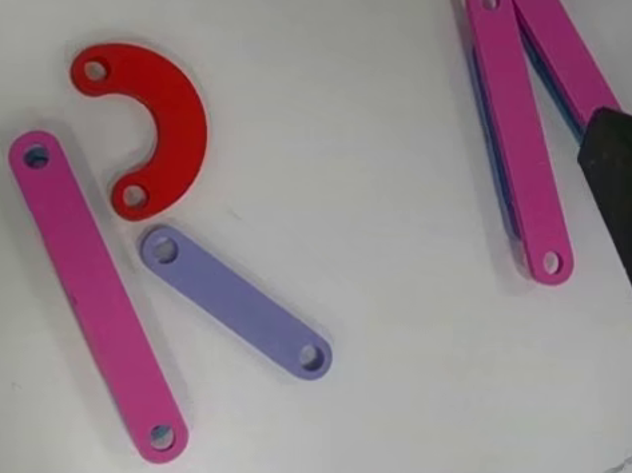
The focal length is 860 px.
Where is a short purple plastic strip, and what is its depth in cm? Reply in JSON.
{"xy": [187, 267], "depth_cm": 32.8}
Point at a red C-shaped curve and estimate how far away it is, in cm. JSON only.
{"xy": [116, 70], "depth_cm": 33.3}
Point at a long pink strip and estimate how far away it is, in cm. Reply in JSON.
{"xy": [513, 120], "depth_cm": 35.7}
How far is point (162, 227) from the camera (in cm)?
33.1
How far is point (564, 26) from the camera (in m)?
0.367
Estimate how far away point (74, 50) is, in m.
0.334
